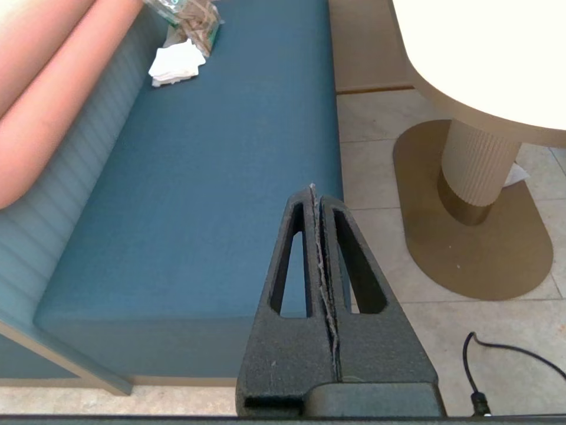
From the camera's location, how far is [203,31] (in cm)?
117.5

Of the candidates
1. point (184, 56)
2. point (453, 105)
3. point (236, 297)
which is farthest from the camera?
point (184, 56)

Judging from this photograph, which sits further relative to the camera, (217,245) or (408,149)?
(408,149)

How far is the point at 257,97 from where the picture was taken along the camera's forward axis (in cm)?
97.7

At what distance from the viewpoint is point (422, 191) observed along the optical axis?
48.67 inches

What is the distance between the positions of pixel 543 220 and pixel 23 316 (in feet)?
4.36

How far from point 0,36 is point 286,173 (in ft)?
1.79

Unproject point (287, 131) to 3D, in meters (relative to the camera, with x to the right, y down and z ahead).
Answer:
(0.010, -0.184, 0.875)

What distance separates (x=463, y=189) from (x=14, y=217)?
1081 millimetres

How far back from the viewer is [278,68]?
1.05 m

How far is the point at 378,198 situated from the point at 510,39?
0.81 metres

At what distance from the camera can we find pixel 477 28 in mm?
474

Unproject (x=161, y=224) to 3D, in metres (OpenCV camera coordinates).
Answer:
(-0.242, 0.023, 0.760)

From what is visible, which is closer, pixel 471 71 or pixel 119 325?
pixel 471 71

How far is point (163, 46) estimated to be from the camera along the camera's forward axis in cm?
122.4

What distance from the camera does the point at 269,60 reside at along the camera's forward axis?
1084mm

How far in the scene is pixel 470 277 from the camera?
1.03 meters

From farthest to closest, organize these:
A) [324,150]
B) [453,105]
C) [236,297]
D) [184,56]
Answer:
[184,56], [324,150], [236,297], [453,105]

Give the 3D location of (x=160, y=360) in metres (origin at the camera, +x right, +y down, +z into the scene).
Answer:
(-0.260, 0.314, 0.801)

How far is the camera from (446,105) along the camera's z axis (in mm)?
399

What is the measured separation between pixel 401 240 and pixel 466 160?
0.28 metres

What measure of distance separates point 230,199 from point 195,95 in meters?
0.41

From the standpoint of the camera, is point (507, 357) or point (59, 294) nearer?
point (59, 294)
